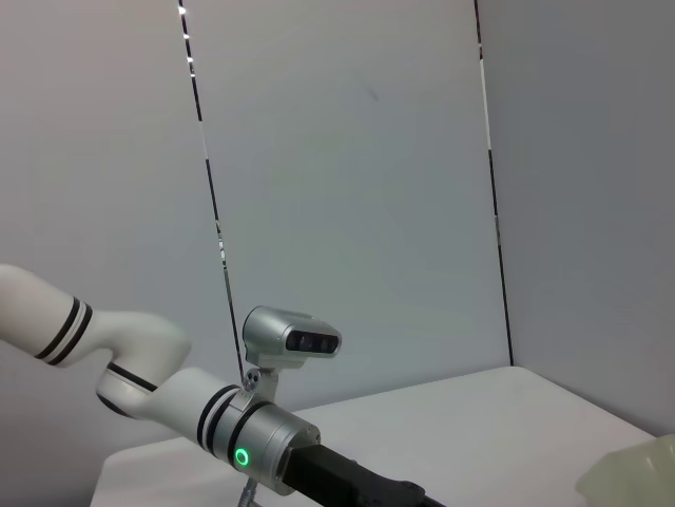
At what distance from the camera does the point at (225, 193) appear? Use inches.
Around 33.7 inches.
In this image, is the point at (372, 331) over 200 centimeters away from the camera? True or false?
False
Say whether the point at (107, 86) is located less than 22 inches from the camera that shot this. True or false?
False
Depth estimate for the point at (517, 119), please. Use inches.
34.0 inches, roughly.
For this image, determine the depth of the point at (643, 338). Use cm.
Its depth is about 70.4 centimeters.
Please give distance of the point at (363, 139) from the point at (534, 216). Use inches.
10.0 inches or so.
